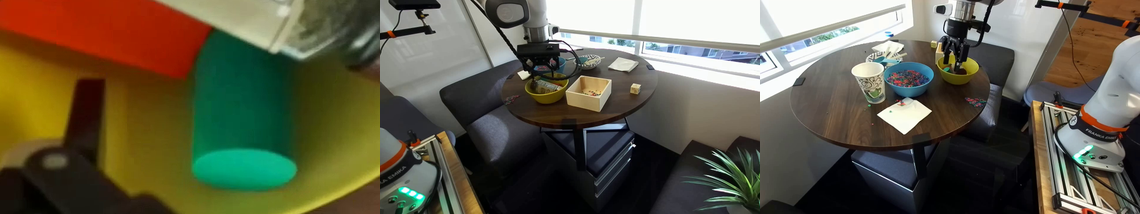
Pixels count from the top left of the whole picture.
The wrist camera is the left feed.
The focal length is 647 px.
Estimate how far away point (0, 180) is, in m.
0.121
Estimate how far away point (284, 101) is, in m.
0.187
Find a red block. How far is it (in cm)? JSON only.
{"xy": [96, 10], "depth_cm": 18.6}
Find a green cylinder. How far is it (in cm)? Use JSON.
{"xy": [242, 109], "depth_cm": 18.0}
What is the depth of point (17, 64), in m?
0.193
